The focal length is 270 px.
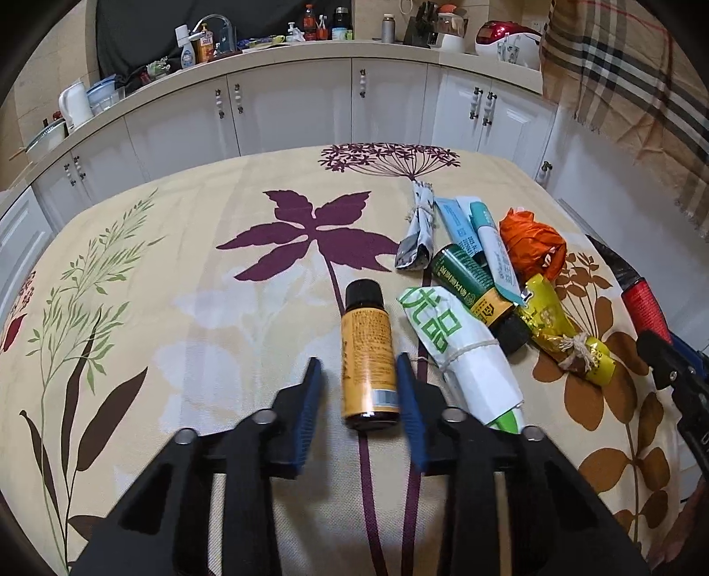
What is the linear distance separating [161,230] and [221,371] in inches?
6.76

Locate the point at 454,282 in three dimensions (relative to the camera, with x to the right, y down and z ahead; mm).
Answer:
(52, -8, 142)

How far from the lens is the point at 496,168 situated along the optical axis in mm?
281

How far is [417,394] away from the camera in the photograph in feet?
0.299

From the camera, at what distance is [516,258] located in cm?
15.1

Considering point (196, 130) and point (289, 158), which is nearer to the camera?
point (289, 158)

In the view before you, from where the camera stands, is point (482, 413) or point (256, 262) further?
point (256, 262)

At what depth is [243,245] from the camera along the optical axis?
0.183m

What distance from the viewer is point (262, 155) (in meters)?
0.293

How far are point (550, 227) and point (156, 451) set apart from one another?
26.2cm

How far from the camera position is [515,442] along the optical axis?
0.062 metres

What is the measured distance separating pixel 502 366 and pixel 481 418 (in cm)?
2.5

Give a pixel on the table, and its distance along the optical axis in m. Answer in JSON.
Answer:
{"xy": [186, 274], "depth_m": 0.165}

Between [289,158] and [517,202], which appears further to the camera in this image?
[289,158]

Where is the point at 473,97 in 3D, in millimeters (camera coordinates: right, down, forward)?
(362, -629, 627)

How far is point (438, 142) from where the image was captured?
94.9 cm

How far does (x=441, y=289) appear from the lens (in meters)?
0.126

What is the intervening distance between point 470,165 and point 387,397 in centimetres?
29.1
